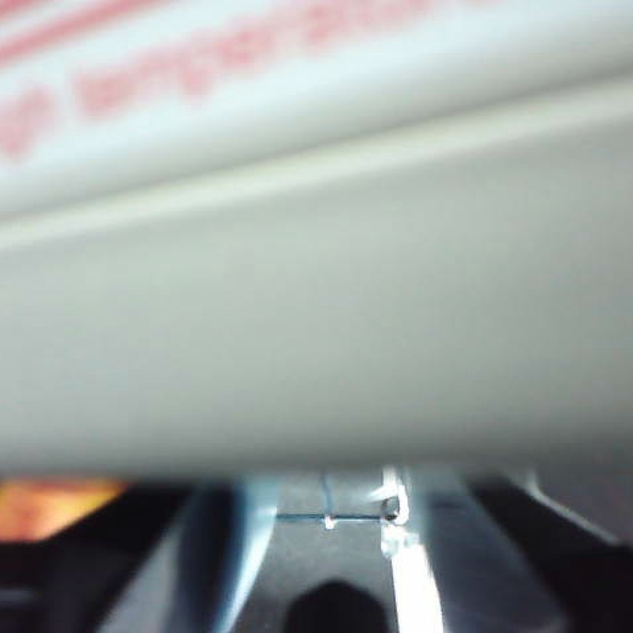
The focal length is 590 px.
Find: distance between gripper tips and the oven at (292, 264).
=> 5.6cm
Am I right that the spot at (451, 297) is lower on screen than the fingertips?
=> no
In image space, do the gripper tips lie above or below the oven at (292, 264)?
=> below
